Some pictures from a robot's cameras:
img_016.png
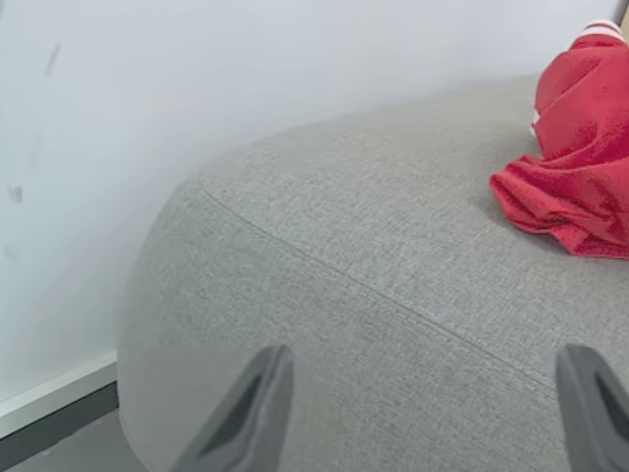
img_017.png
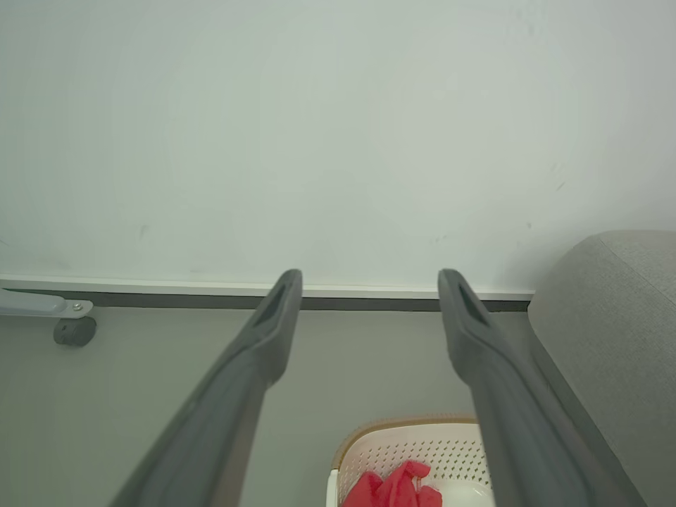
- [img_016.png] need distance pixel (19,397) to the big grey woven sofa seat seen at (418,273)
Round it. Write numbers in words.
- Thirty-nine centimetres
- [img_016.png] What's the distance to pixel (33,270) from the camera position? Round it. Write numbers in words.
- Fifty-five centimetres
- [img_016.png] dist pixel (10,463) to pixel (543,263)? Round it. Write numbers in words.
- Forty-nine centimetres
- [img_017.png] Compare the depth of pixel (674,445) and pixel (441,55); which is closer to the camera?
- Pixel (674,445)
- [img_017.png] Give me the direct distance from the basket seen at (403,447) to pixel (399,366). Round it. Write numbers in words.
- Twenty-three centimetres
